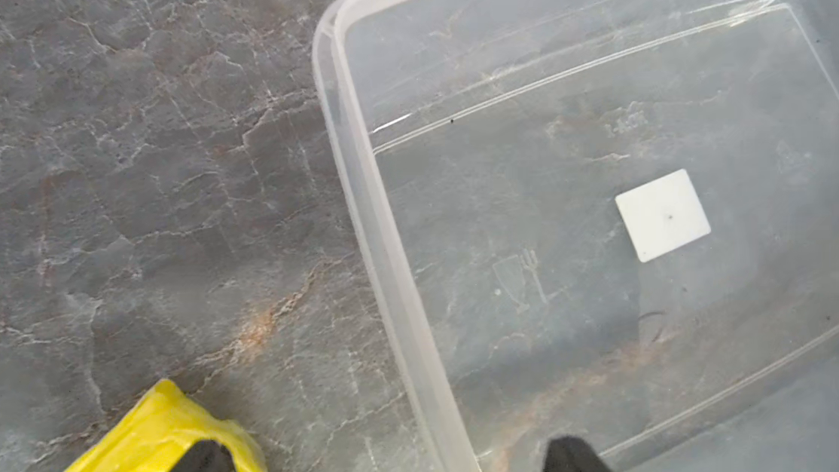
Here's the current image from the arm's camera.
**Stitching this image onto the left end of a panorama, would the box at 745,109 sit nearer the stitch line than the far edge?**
Yes

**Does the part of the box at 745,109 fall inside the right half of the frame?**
Yes

